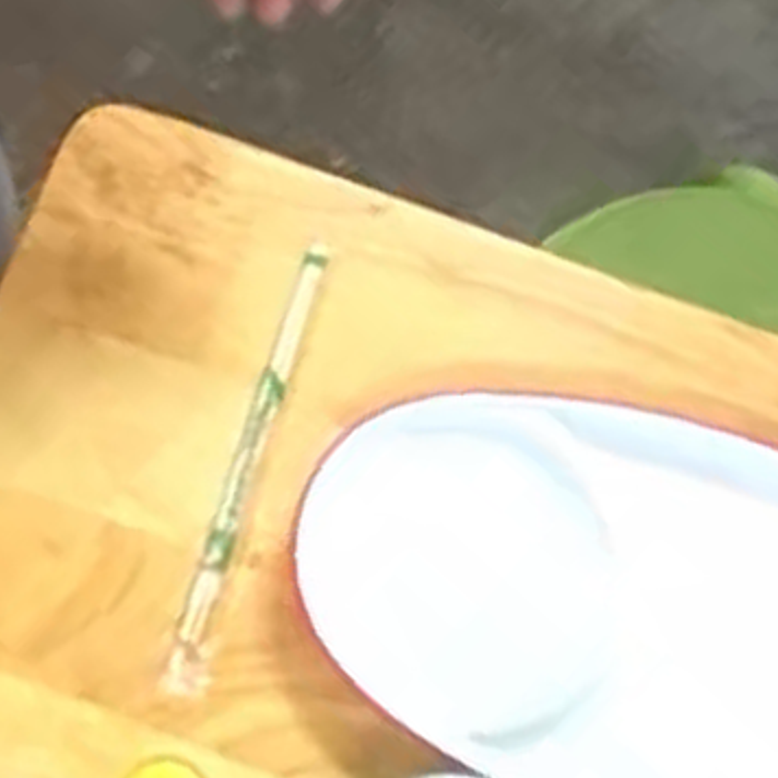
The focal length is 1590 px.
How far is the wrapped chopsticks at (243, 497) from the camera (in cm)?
73.1
